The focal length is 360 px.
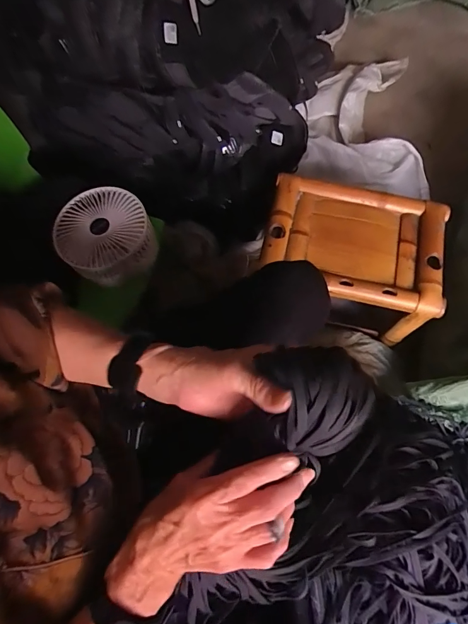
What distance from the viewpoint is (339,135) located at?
1169 mm

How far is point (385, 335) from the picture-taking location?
0.807 metres

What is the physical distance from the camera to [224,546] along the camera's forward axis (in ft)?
0.899

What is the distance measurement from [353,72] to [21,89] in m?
1.058

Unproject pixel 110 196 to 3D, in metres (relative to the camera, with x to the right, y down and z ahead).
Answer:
(-0.219, -0.206, 0.639)

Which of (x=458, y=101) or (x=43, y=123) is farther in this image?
(x=458, y=101)

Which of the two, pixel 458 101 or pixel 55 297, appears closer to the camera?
pixel 55 297

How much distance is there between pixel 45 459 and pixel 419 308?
0.654m

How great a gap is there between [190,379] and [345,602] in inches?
14.81

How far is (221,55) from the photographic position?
2.274 feet

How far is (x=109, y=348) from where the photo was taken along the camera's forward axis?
34.3 cm

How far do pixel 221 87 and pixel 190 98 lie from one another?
2.33 inches

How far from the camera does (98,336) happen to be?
0.351m

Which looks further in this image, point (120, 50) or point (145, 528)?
point (120, 50)

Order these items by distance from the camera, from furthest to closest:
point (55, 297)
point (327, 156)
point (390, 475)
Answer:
1. point (327, 156)
2. point (390, 475)
3. point (55, 297)

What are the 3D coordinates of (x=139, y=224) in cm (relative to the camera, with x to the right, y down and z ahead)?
(-16.1, -14.9, 61.0)

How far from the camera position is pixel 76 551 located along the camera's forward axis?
316 mm

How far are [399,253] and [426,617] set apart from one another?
0.579 m

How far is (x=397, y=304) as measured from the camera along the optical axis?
2.260 feet

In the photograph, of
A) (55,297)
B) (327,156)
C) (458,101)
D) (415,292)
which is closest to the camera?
(55,297)

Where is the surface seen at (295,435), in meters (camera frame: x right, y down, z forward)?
(0.046, 0.093, 0.271)

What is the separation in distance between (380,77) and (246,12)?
0.689 metres

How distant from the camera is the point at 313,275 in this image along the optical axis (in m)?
0.484
